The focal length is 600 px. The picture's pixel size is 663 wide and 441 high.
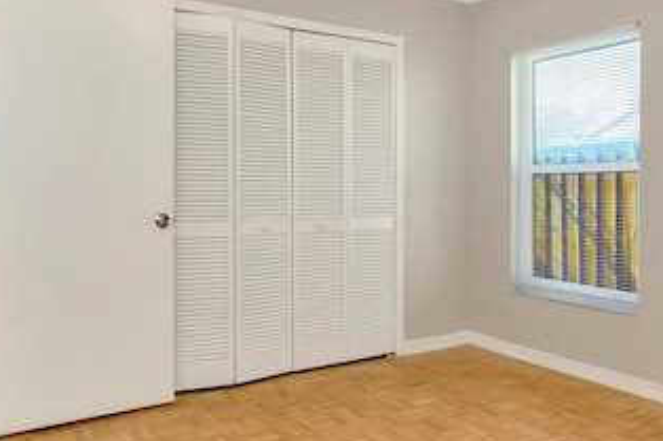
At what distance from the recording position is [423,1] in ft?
13.6

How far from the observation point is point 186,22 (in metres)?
3.25

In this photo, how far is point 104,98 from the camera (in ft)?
9.55

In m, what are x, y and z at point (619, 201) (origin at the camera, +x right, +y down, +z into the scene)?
(1.72, -0.12, 3.52)

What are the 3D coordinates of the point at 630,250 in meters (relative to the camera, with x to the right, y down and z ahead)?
(1.75, 0.17, 3.47)

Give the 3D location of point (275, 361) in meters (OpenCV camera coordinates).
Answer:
(-0.33, 0.84, 3.64)

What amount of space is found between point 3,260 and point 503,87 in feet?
10.6

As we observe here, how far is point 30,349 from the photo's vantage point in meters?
2.80

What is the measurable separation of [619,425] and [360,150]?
2141 millimetres

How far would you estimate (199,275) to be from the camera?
336cm

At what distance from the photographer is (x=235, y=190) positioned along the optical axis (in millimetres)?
3448

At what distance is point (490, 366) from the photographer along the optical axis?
3.88 m

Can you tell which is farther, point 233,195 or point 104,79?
point 233,195

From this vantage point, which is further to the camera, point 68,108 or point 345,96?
point 345,96

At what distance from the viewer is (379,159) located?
400 cm

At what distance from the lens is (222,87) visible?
337 cm

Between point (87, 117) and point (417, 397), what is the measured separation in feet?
7.33

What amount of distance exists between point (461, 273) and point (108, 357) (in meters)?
2.51

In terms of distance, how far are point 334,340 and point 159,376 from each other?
45.6 inches

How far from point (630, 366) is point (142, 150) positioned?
2.90m
